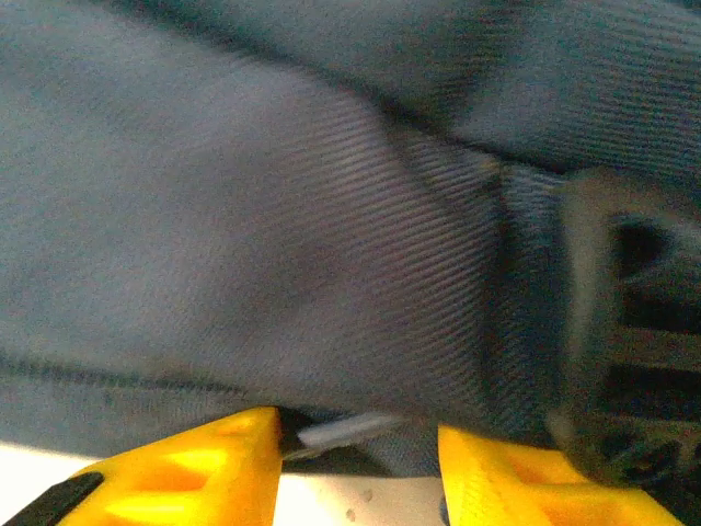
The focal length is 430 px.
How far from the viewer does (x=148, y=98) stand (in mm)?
70

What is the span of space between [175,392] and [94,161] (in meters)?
0.043

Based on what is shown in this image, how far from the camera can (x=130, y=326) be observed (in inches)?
2.77

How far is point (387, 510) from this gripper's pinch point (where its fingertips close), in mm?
95

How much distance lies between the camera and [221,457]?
0.227 ft

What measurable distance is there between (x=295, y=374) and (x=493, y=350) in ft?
0.105

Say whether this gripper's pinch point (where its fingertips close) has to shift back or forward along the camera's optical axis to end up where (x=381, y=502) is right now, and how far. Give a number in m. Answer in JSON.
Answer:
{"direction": "forward", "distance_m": 0.074}

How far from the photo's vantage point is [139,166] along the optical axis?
0.070 metres

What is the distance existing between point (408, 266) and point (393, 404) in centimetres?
2.3

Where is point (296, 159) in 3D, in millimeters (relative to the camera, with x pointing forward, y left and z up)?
(68, 8, 17)

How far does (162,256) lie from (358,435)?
4.9 cm

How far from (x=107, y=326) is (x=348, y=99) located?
54 mm

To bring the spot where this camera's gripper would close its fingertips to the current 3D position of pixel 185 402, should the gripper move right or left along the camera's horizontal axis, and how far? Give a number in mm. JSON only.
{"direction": "left", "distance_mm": 33}

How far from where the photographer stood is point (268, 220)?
68mm

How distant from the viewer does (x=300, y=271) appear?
69mm

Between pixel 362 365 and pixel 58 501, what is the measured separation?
0.149 ft

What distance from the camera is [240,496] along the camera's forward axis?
6.4 centimetres

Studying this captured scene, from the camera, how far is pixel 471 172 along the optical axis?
0.235 feet

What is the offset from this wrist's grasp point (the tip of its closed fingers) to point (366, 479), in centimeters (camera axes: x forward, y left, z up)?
(7.8, -0.4, -5.0)

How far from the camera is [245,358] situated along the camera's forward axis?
0.071 m

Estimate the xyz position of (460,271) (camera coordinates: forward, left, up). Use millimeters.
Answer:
(69, -17, -1)

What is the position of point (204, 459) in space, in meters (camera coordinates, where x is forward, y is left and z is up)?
(0.071, 0.024, -0.032)
